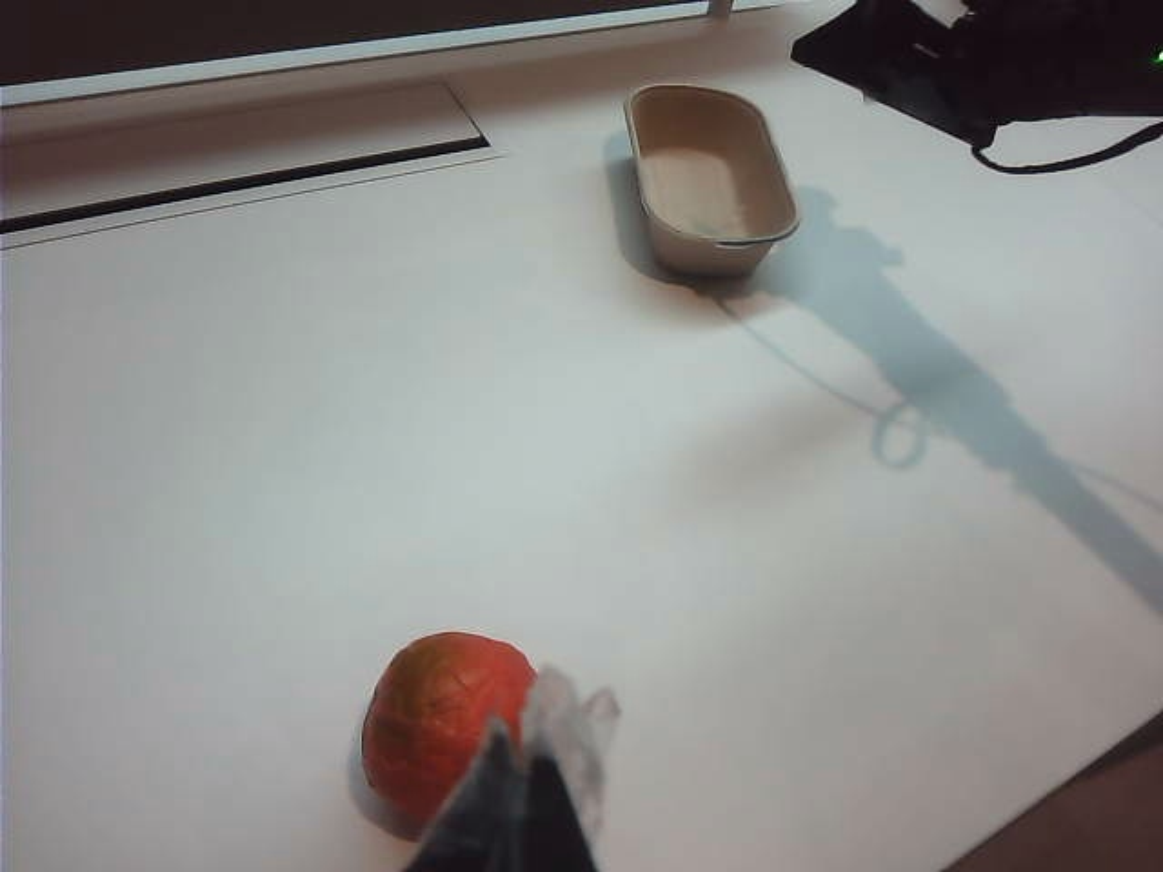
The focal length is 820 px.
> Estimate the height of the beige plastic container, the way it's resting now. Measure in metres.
0.044m
